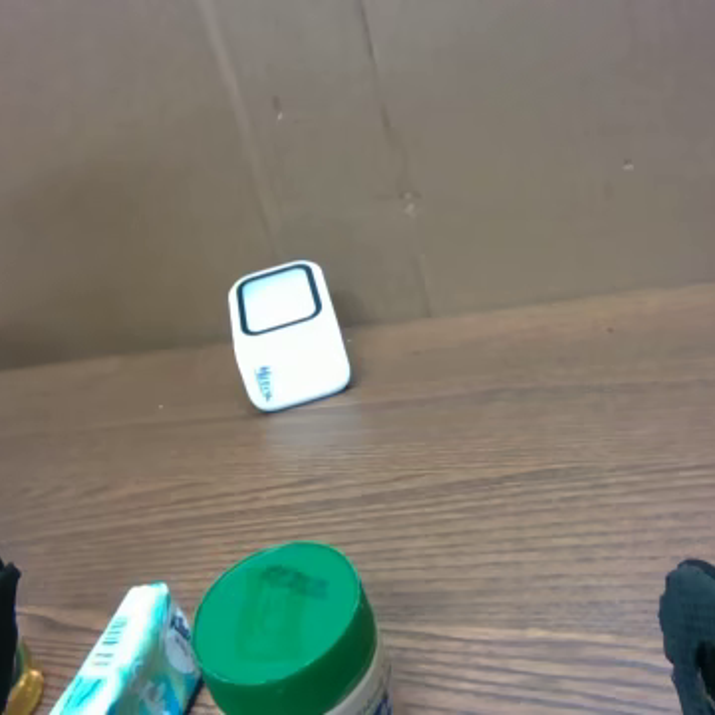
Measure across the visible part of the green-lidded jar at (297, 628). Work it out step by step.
Real span ~ 6.6 cm
Opposite edges: (195, 628), (376, 628)
Span in the image = 376 - 195 = 181 px
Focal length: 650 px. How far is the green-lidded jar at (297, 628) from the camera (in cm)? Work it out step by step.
Distance from the camera = focal length * real span / span in the image = 650 * 6.6 / 181 = 23.7 cm
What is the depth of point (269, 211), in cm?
65.0
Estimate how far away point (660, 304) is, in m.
0.554
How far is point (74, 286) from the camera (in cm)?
78.6
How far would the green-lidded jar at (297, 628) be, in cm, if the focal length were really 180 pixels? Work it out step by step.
Distance from the camera = focal length * real span / span in the image = 180 * 6.6 / 181 = 6.6 cm
